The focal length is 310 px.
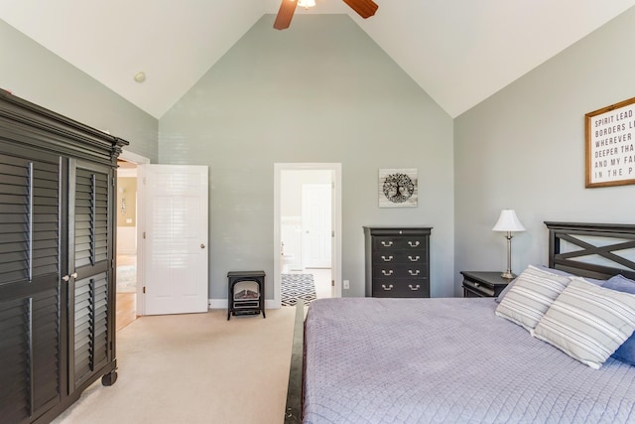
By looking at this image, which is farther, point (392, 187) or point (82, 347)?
point (392, 187)

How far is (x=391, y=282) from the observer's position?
3.79m

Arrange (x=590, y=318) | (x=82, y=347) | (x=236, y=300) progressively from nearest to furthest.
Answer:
(x=590, y=318)
(x=82, y=347)
(x=236, y=300)

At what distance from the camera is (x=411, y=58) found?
3973mm

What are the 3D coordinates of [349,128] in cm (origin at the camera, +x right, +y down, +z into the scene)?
(46, -119, 437)

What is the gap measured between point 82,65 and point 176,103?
5.16ft

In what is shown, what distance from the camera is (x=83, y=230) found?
2105 millimetres

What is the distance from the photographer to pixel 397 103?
4.37m

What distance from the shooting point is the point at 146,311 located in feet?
13.1

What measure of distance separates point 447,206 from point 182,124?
3.94 m

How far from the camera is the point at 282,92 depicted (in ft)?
14.3

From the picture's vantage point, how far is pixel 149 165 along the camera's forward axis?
4.00 metres

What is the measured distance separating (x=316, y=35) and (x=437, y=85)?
1.81 m

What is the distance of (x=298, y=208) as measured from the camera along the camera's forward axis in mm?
7316

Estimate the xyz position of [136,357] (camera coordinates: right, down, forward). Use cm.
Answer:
(-170, 137, 287)

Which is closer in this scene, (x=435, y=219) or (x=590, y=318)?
(x=590, y=318)

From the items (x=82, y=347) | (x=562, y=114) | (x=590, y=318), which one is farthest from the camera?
(x=562, y=114)

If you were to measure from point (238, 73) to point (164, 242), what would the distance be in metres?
2.54

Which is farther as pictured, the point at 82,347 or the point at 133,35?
the point at 133,35

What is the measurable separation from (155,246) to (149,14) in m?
2.64

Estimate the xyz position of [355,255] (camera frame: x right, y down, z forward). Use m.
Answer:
(0.55, 0.63, 4.40)

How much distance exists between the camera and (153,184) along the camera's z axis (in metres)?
4.01

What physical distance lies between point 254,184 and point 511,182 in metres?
3.14
